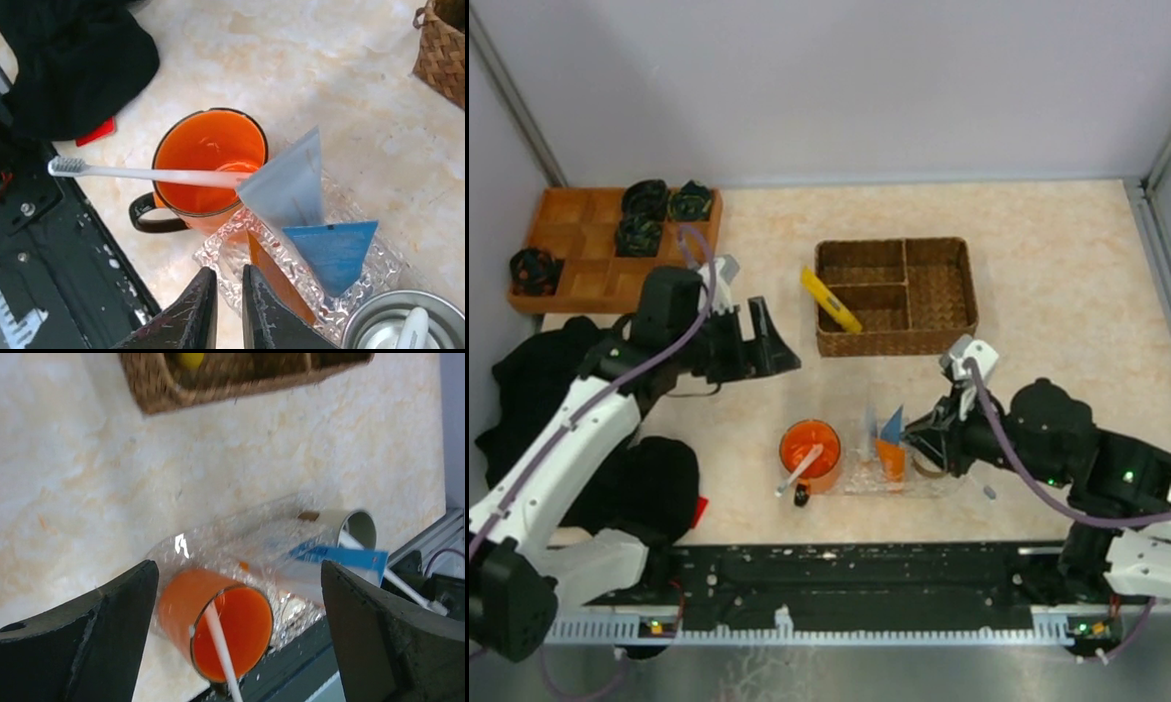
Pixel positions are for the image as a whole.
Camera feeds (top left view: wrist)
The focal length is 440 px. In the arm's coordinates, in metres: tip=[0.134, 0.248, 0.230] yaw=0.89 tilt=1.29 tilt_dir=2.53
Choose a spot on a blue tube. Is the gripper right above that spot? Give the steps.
Blue tube: pixel (333, 251)
Going straight down, the gripper lands at: (302, 346)
Offset right in the image: about 0.033 m
Offset up in the image: about 0.033 m
Image right, in the arm's axes = (cos(yaw), sin(yaw)) = (cos(0.89), sin(0.89)) = (0.629, 0.777)
Image up, in the arm's axes = (-sin(yaw), cos(yaw)) = (-0.777, 0.629)
Move = offset right * image right + offset up * image up = 0.033 * (0.629, 0.777) + 0.033 * (-0.777, 0.629) = (-0.005, 0.046) m
Goal = tip + move = (0.134, 0.248) + (-0.005, 0.046) = (0.129, 0.294) m
Length of the move = sqrt((-0.005)^2 + 0.046^2) = 0.046 m
Lined up (within 0.02 m)? 0.046 >= 0.02, so no
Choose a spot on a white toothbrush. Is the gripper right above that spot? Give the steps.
White toothbrush: pixel (146, 173)
Going straight down, the gripper lands at: (302, 346)
Offset right in the image: about -0.095 m
Offset up in the image: about 0.112 m
Image right, in the arm's axes = (cos(yaw), sin(yaw)) = (cos(0.89), sin(0.89)) = (0.629, 0.777)
Image up, in the arm's axes = (-sin(yaw), cos(yaw)) = (-0.777, 0.629)
Move = offset right * image right + offset up * image up = -0.095 * (0.629, 0.777) + 0.112 * (-0.777, 0.629) = (-0.147, -0.003) m
Goal = tip + move = (0.134, 0.248) + (-0.147, -0.003) = (-0.013, 0.245) m
Length of the move = sqrt((-0.147)^2 + (-0.003)^2) = 0.147 m
Lined up (within 0.02 m)? 0.147 >= 0.02, so no
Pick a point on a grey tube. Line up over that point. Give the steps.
Grey tube: pixel (288, 186)
Going straight down, the gripper lands at: (302, 346)
Offset right in the image: about 0.014 m (as if seen from straight overhead; perspective puts the point's pixel left of the landing spot)
Offset up in the image: about 0.061 m
Image right, in the arm's axes = (cos(yaw), sin(yaw)) = (cos(0.89), sin(0.89)) = (0.629, 0.777)
Image up, in the arm's axes = (-sin(yaw), cos(yaw)) = (-0.777, 0.629)
Move = offset right * image right + offset up * image up = 0.014 * (0.629, 0.777) + 0.061 * (-0.777, 0.629) = (-0.039, 0.049) m
Goal = tip + move = (0.134, 0.248) + (-0.039, 0.049) = (0.095, 0.297) m
Length of the move = sqrt((-0.039)^2 + 0.049^2) = 0.063 m
Already lined up (within 0.02 m)? 0.063 >= 0.02, so no
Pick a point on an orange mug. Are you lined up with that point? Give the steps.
Orange mug: pixel (207, 151)
Going straight down, the gripper lands at: (302, 346)
Offset right in the image: about -0.063 m
Offset up in the image: about 0.152 m
Image right, in the arm's axes = (cos(yaw), sin(yaw)) = (cos(0.89), sin(0.89)) = (0.629, 0.777)
Image up, in the arm's axes = (-sin(yaw), cos(yaw)) = (-0.777, 0.629)
Move = offset right * image right + offset up * image up = -0.063 * (0.629, 0.777) + 0.152 * (-0.777, 0.629) = (-0.158, 0.047) m
Goal = tip + move = (0.134, 0.248) + (-0.158, 0.047) = (-0.024, 0.295) m
Length of the move = sqrt((-0.158)^2 + 0.047^2) = 0.165 m
Lined up (within 0.02 m)? 0.165 >= 0.02, so no
